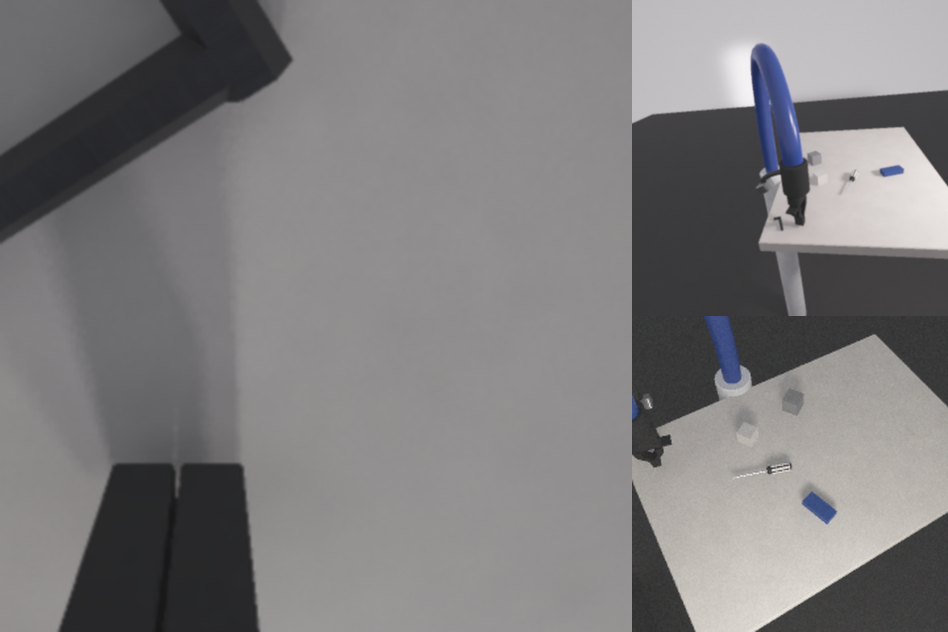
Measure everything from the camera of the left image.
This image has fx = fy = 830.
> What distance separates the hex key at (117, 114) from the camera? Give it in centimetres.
Around 8.2 centimetres.
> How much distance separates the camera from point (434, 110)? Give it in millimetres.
Around 91 millimetres.
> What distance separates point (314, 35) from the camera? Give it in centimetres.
Around 8.6 centimetres.
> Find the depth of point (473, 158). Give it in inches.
Around 3.7 inches.
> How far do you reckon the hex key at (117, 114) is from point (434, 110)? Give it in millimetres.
Around 34 millimetres.
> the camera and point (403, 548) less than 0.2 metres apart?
Yep.
